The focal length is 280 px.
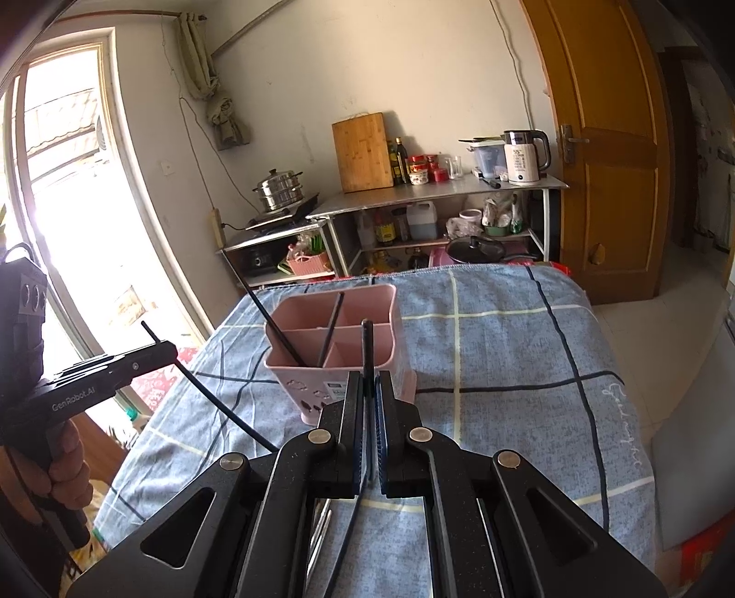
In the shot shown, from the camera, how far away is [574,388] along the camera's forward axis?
10.54 inches

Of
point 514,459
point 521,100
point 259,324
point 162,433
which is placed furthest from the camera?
point 521,100

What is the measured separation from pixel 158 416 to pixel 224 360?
18.8cm

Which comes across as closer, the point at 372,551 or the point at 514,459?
the point at 514,459

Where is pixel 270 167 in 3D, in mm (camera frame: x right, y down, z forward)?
(-630, -933, 1632)

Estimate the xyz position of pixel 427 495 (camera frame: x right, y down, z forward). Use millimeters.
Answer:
(18, 53, 66)

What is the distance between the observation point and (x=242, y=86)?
128.6cm

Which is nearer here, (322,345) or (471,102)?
(322,345)

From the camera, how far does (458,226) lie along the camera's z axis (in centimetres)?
143.5

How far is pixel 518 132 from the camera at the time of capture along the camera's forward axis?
857mm

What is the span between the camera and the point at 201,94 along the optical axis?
114.3cm

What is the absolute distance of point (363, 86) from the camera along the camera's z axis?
48.39 inches

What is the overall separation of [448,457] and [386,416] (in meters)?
0.027

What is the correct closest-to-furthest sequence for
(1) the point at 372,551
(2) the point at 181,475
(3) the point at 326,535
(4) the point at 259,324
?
(1) the point at 372,551 → (3) the point at 326,535 → (2) the point at 181,475 → (4) the point at 259,324

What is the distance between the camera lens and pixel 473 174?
1331mm

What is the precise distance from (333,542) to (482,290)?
1.491ft

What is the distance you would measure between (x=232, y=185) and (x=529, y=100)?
1.866 meters

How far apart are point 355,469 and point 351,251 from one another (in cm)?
150.7

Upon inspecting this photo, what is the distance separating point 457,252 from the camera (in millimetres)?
1297

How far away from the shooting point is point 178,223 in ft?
4.059

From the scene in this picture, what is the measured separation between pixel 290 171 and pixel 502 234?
120.2cm

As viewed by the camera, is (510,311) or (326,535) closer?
(326,535)

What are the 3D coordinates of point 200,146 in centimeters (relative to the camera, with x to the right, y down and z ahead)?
(-99.1, -97.4, 127.2)
